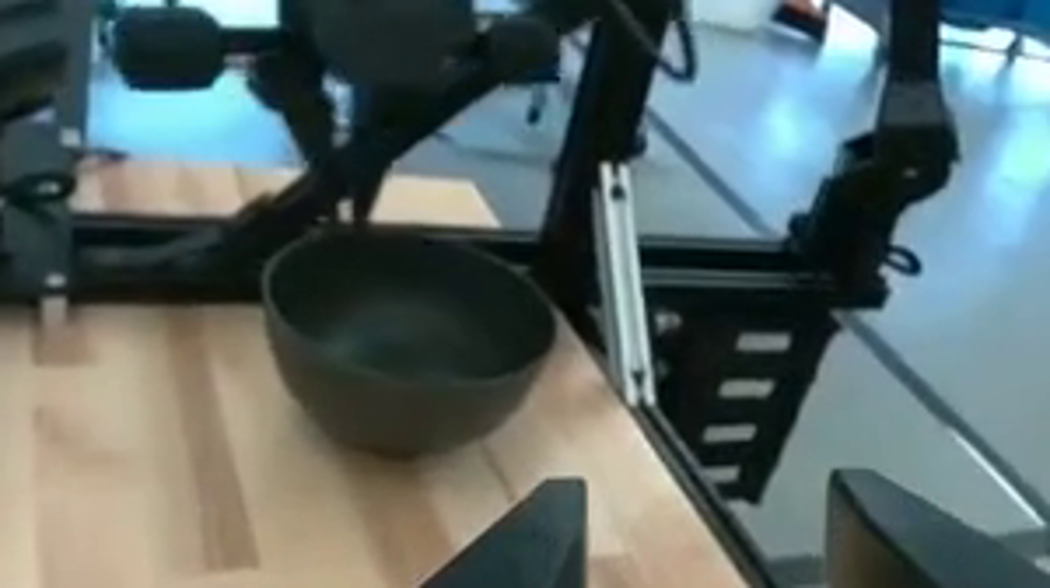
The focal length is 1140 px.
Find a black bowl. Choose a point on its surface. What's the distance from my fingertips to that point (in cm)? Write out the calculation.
Where the fingertips would meet: pixel (705, 525), depth ≈ 11.0 cm
Black bowl: pixel (414, 330), depth ≈ 63.3 cm
Ahead = object depth − fingertip depth = 63.3 − 11.0 = 52.3 cm
Right of the fingertips ≈ -11.3 cm
Down from the fingertips ≈ -1.7 cm
Total distance = √(ahead² + right² + down²) = √(52.3² + (-11.3)² + (-1.7)²) = 53.5 cm
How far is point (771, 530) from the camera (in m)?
2.11
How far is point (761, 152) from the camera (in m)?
3.82
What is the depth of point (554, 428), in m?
0.65
